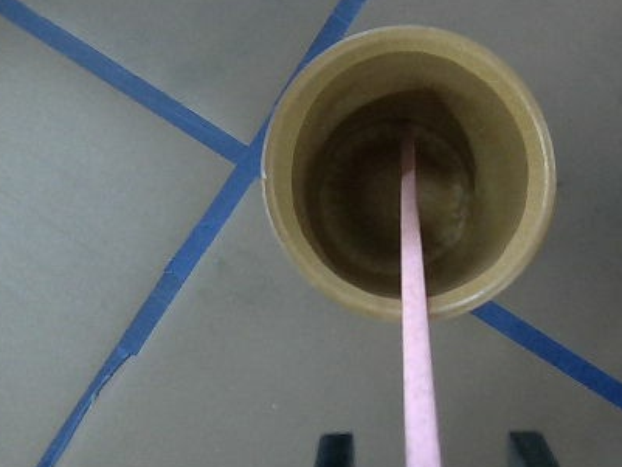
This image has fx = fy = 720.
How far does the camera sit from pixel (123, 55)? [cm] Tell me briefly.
The camera sees pixel (123, 55) at a depth of 33.4 centimeters.
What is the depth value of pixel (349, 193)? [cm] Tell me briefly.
The depth of pixel (349, 193) is 31.5 centimeters.
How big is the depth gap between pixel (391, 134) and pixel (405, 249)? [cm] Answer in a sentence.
The depth offset of pixel (391, 134) relative to pixel (405, 249) is 8.9 centimeters.
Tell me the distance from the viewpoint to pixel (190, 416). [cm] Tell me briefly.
The camera is separated from pixel (190, 416) by 33.0 centimeters.
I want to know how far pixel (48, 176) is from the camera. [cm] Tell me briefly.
The range from the camera to pixel (48, 176) is 33.6 centimeters.
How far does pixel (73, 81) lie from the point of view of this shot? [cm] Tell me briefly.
Pixel (73, 81) lies at roughly 33.6 centimeters from the camera.
